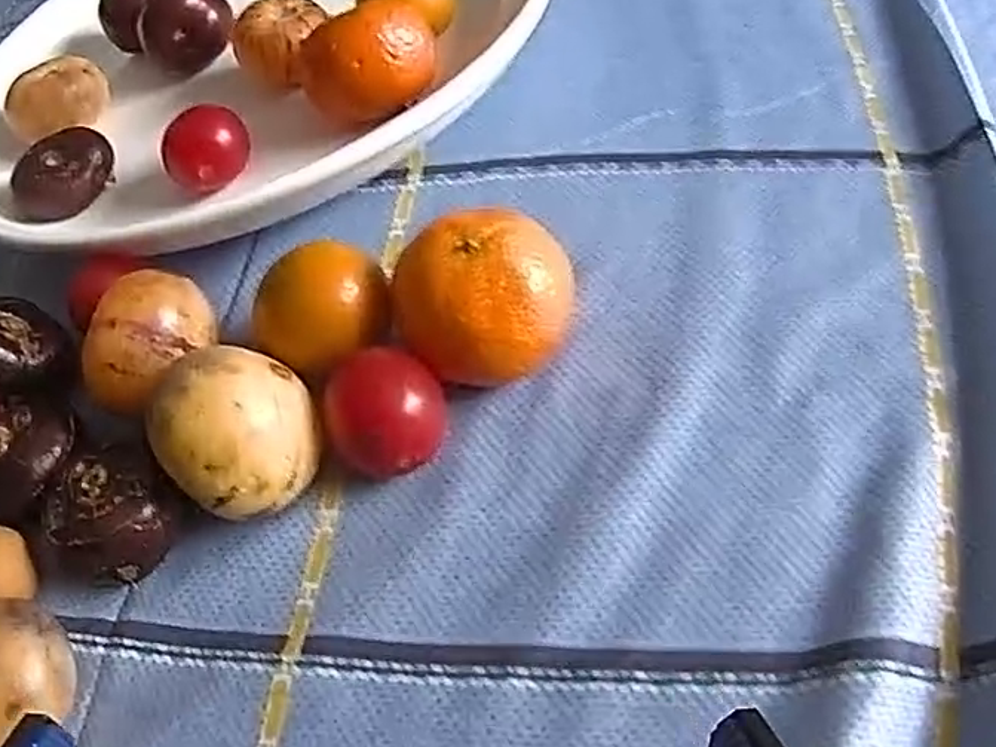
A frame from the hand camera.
1. Suppose a robot labels objects in order along a horizontal pass, and the dark brown round fruit at (57,174) gets an earlier label than the red tomato at (386,409). Did it start at the left or right?
(a) left
(b) right
a
2. If this photo were flipped upside down, would the dark brown round fruit at (57,174) appear below the red tomato at (386,409)?
(a) yes
(b) no
a
3. Slicing the image top to bottom at a point between the red tomato at (386,409) and the dark brown round fruit at (57,174), would the dark brown round fruit at (57,174) be in the right or left half?
(a) right
(b) left
b
